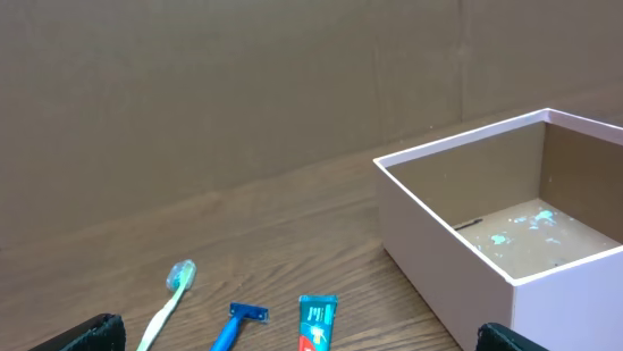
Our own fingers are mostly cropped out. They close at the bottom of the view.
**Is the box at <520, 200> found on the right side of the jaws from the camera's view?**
Yes

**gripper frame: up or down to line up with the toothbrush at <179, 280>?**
Down

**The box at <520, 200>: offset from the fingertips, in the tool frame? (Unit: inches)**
9.6 inches to the right, 3.9 inches down and 11.6 inches forward

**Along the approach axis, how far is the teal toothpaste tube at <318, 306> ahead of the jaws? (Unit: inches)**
7.4 inches

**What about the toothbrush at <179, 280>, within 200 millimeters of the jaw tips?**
No

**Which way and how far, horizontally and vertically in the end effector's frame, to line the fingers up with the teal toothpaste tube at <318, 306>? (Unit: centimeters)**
1.8 centimeters to the right and 15.5 centimeters down

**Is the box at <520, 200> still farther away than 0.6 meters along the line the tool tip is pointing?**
No

